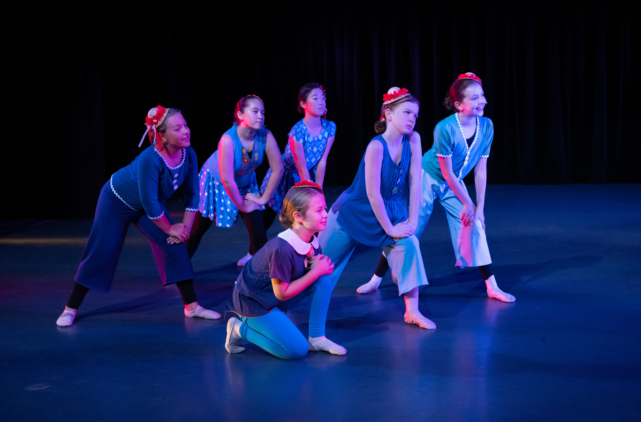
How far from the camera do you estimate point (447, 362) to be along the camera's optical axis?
2491 millimetres

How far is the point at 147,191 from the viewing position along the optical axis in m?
2.94

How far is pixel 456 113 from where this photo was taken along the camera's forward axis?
11.2 ft

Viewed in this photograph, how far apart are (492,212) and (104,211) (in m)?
4.22

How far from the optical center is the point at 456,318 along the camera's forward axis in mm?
3062

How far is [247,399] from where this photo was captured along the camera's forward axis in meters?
2.19

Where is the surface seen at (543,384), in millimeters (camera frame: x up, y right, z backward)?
(-621, 797, -2249)

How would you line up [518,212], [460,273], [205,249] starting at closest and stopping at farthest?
[460,273] < [205,249] < [518,212]

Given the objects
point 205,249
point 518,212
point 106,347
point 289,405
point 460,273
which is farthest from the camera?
point 518,212

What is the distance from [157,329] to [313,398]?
1.12 m

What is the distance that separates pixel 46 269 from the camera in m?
4.32

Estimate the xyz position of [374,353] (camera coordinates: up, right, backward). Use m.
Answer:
(-0.59, 0.22, -2.61)

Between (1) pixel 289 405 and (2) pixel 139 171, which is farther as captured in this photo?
(2) pixel 139 171

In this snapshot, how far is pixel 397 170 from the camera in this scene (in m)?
2.94

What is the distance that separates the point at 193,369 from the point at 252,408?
1.50ft

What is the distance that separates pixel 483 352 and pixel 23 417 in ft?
5.68

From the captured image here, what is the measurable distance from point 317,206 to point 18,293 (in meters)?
2.22

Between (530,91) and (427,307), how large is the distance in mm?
6407

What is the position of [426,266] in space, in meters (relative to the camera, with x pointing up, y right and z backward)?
(-0.37, 0.70, -4.18)

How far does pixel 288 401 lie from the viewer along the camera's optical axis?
2.17m

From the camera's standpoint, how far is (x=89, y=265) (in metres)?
3.11

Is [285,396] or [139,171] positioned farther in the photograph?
[139,171]

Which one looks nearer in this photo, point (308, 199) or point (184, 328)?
point (308, 199)
